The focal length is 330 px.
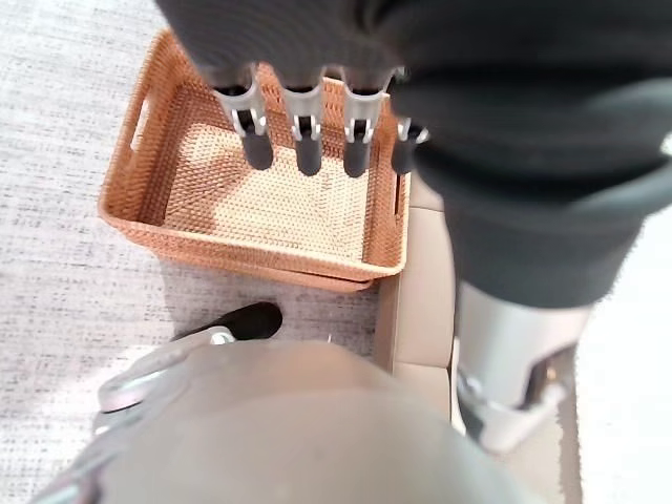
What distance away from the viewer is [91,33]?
591 mm

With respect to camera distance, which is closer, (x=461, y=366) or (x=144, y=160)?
(x=461, y=366)

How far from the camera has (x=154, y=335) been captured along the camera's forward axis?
544 millimetres

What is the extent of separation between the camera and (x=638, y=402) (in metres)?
0.30

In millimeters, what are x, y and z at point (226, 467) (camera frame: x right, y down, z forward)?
(-52, 87, 145)

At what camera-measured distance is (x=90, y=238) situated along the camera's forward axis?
1.785 feet

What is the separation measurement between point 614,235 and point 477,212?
0.079 feet

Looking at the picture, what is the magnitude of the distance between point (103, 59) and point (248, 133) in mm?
678

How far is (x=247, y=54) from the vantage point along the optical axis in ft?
0.23

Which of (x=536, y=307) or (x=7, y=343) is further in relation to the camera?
(x=7, y=343)

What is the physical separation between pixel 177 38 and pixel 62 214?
2.080 ft

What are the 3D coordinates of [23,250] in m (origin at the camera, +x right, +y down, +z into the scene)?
(-0.505, -0.033, 0.516)

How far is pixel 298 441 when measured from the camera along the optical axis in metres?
0.16

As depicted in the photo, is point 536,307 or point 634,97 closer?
point 634,97

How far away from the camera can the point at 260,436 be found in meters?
0.18

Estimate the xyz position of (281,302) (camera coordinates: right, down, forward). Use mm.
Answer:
(-115, 59, 609)

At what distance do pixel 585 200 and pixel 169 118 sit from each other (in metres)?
0.64

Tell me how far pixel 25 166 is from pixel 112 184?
11.02 inches

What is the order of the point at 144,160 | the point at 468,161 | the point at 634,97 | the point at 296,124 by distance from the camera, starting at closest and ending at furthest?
the point at 634,97 < the point at 468,161 < the point at 296,124 < the point at 144,160

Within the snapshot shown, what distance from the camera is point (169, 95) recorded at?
528 mm

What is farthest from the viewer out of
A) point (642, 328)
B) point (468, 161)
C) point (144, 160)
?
point (144, 160)

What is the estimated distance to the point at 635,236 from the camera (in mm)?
63

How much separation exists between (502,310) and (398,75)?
0.191ft
